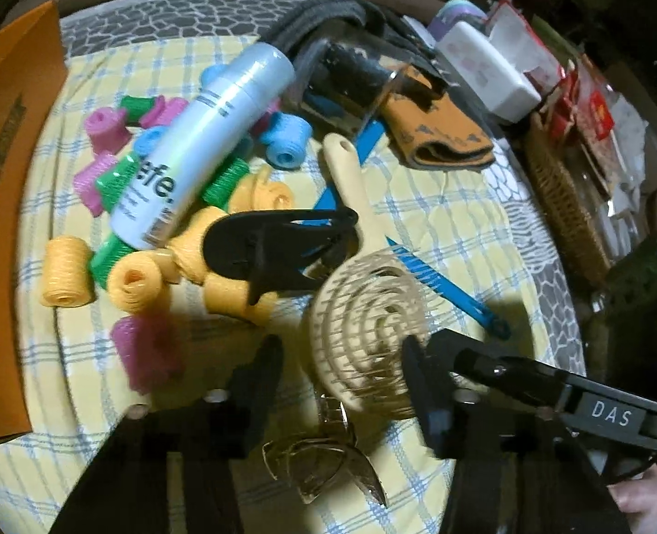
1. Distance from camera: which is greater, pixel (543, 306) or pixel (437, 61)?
Pixel (437, 61).
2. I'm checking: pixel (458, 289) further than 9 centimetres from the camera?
Yep.
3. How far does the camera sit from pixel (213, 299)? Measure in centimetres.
12.3 centimetres.
